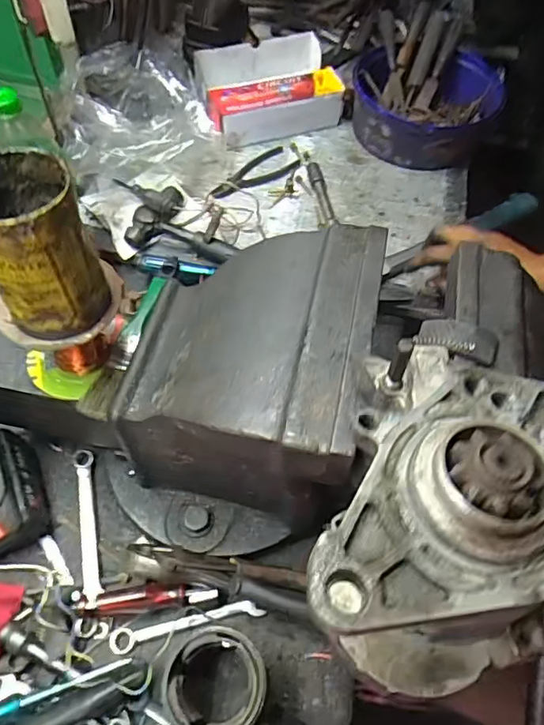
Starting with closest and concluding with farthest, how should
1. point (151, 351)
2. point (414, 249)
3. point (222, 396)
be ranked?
point (222, 396) < point (151, 351) < point (414, 249)

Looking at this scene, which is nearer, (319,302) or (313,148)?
(319,302)

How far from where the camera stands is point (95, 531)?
0.554m

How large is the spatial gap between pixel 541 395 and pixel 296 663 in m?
0.377

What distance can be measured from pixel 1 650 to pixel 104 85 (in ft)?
2.404

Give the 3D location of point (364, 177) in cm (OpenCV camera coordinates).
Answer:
(14.3, -28.8, 83.8)

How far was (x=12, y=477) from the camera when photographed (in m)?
0.523

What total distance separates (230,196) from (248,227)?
0.169ft

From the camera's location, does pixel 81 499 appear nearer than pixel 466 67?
Yes

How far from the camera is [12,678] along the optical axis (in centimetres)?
47.7

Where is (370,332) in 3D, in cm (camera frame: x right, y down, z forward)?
(6.7, -2.0, 36.5)

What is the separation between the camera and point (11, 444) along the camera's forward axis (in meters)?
0.556

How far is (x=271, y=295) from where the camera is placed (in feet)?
1.331

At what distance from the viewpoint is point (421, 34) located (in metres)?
0.866

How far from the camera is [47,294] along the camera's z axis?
1.213ft

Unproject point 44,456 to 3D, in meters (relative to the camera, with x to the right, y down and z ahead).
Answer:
(-0.255, 0.106, 0.605)

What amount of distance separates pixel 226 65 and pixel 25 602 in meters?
0.816

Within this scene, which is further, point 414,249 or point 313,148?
point 313,148

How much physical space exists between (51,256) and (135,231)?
15.26 inches

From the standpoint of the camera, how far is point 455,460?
0.690ft

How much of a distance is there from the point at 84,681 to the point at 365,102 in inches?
32.39

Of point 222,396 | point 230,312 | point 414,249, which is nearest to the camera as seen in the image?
point 222,396

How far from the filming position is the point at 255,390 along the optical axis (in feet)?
1.178
